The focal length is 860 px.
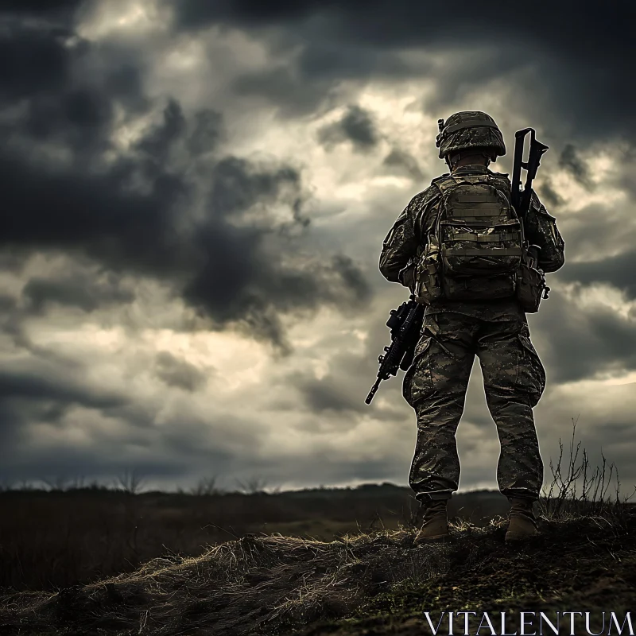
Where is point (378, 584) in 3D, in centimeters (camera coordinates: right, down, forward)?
(43, 191, 613)

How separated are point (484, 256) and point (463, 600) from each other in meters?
2.71

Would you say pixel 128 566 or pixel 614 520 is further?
pixel 128 566

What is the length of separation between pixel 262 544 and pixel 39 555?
789cm

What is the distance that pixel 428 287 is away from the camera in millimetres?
6871

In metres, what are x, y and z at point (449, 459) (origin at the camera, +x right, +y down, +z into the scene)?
(1.05, 1.13, 6.85)

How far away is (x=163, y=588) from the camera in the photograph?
7.79 m

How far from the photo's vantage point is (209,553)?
8.31m

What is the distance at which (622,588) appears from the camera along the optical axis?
188 inches

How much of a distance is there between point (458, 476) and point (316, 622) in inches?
75.5

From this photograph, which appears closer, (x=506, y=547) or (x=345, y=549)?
(x=506, y=547)

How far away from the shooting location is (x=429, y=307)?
712 centimetres

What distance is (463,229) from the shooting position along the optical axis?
6750 millimetres

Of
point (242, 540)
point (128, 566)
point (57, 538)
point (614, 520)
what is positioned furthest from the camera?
point (57, 538)

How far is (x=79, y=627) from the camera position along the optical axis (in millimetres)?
7043

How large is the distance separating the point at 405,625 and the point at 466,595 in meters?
0.62

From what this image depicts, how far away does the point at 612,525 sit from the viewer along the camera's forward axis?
20.9ft

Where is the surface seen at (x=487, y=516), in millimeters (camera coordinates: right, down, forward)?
(1619, 1892, 8172)

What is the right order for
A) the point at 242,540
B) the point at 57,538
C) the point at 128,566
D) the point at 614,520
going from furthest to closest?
the point at 57,538 > the point at 128,566 > the point at 242,540 > the point at 614,520

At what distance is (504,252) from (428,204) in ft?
2.71

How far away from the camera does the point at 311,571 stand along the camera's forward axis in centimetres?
719

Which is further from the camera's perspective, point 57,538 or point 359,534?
point 57,538

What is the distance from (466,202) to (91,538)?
36.3 feet
